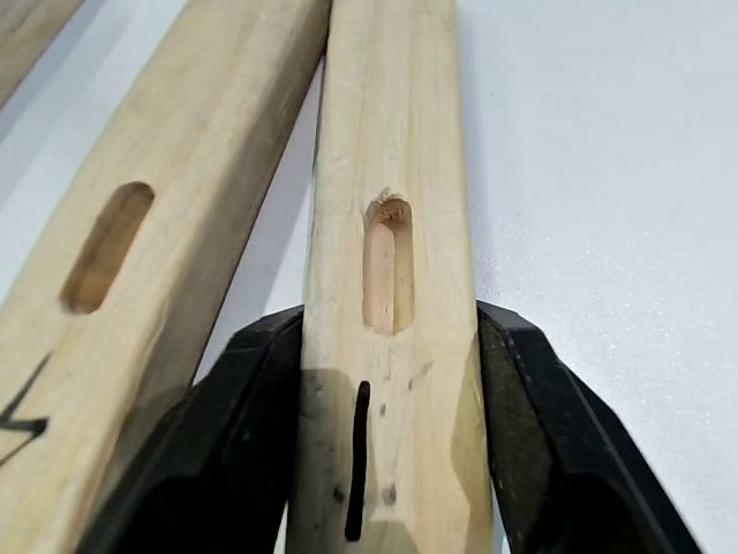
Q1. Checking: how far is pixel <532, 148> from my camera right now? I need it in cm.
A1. 11.8

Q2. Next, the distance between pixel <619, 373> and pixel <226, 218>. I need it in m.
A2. 0.110

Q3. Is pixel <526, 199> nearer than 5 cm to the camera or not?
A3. no

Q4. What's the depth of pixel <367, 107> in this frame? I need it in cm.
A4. 10.0

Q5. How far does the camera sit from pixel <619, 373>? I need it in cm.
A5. 9.2

